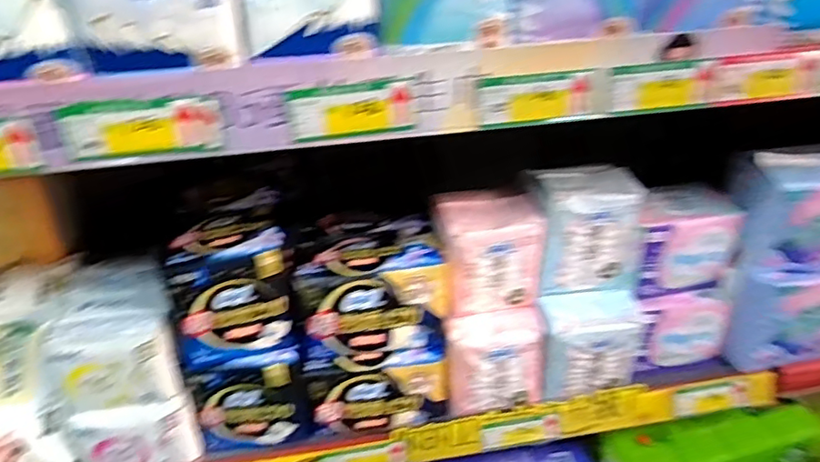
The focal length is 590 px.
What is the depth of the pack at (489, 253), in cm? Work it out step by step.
Opposite edges: (486, 190), (486, 312)
Actual size ≈ 12.6 cm
Size in pixels = 312 − 190 = 122 px
Distance = focal length × actual size ÷ size in pixels = 590 × 12.6 ÷ 122 = 60.9 cm
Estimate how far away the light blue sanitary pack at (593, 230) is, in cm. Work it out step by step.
Opposite edges: (585, 166), (585, 291)
Actual size ≈ 13.0 cm
Size in pixels = 291 − 166 = 125 px
Distance = focal length × actual size ÷ size in pixels = 590 × 13.0 ÷ 125 = 61.4 cm
